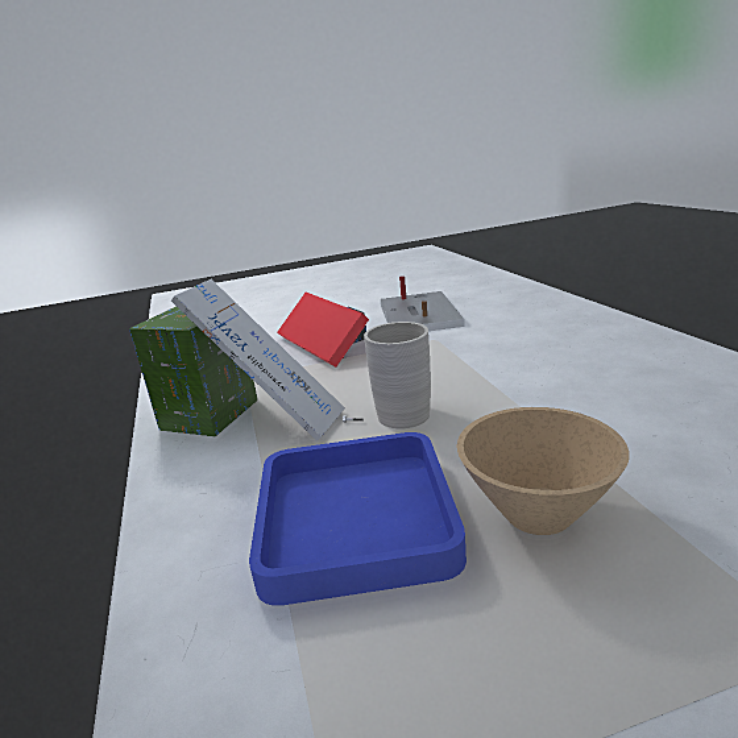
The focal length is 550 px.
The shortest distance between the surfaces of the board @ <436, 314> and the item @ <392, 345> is 21.2 centimeters.
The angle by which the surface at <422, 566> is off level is 90 degrees.
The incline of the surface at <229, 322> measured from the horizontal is 46 degrees.
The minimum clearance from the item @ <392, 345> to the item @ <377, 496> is 4.6 centimeters.
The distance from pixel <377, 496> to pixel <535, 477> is 12.3 centimeters.
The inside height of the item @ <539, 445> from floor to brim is 5.1 centimeters.
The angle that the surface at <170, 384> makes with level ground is 90 degrees.
